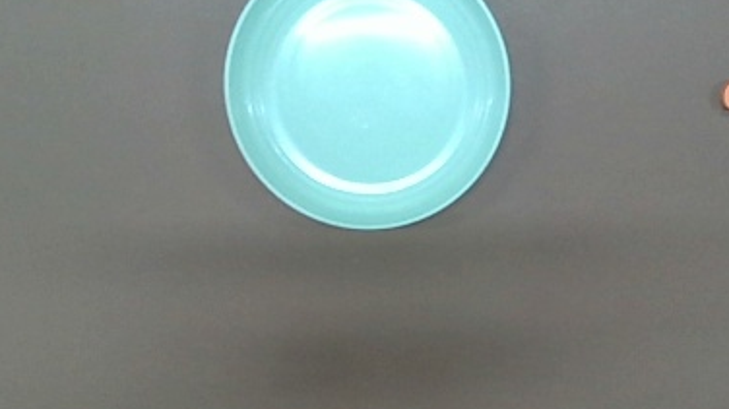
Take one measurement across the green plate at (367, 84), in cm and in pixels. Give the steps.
Actual size ≈ 19.5 cm
Opposite edges: (225, 84), (508, 84)
Size in the image = 508 - 225 = 283 px
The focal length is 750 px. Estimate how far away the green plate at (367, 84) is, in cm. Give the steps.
Depth = focal length × actual size / size in the image = 750 × 19.5 / 283 = 51.7 cm
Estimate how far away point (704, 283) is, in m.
0.572
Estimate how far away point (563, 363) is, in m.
0.582
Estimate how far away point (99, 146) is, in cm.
54.6
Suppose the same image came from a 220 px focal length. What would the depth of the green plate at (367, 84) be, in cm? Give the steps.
Depth = focal length × actual size / size in the image = 220 × 19.5 / 283 = 15.2 cm
